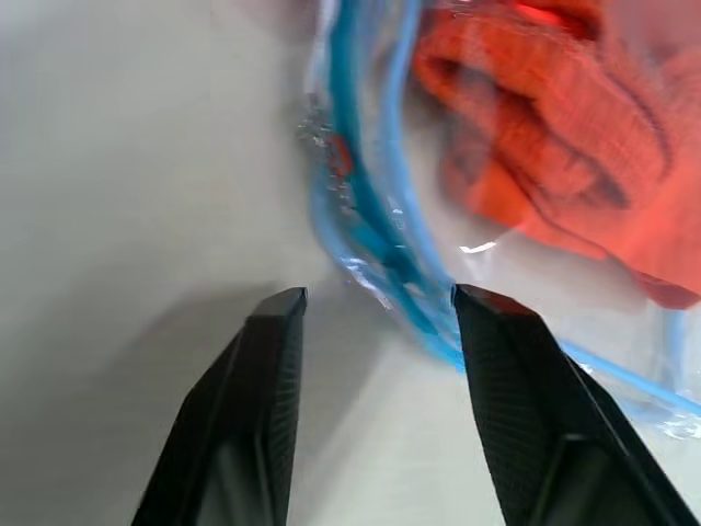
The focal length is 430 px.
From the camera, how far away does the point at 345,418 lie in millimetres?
110

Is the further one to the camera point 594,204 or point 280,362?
point 594,204

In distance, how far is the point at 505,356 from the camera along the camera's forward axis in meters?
0.070

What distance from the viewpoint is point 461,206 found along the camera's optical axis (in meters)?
0.135

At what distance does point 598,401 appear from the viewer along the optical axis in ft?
0.205

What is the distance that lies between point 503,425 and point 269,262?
0.215ft

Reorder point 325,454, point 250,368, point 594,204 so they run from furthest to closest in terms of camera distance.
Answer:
point 594,204, point 325,454, point 250,368

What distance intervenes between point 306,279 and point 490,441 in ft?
0.189

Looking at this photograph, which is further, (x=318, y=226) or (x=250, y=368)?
(x=318, y=226)

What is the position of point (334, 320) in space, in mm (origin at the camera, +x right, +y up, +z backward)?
(-3, -16, -114)

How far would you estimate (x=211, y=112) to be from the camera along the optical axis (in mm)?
112

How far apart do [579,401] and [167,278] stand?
8.4 cm

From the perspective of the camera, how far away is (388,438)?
0.113 m

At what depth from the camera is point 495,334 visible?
0.245 ft

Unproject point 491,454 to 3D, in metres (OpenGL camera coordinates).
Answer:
(0.026, -0.035, -0.079)

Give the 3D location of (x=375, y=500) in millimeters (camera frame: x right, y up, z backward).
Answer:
(7, -59, -107)

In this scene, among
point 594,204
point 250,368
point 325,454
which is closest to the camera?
point 250,368

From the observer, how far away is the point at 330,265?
0.117 meters

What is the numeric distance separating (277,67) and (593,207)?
10.7cm

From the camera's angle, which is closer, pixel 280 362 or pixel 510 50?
pixel 280 362

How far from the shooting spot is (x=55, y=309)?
87 mm

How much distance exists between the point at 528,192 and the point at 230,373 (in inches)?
4.16

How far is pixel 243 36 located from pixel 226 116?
1.02 inches
